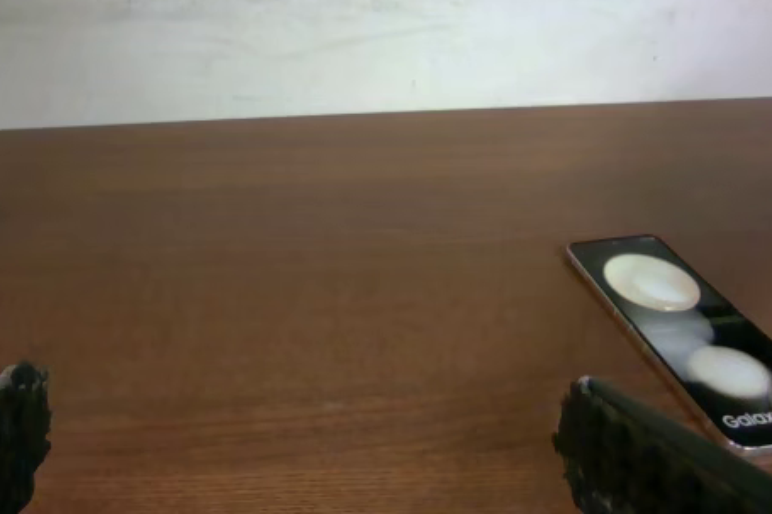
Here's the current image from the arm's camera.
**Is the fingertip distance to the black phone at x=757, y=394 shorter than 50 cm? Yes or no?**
Yes

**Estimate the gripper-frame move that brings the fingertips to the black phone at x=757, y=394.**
Right: 23.2 cm, down: 14.0 cm, forward: 14.4 cm

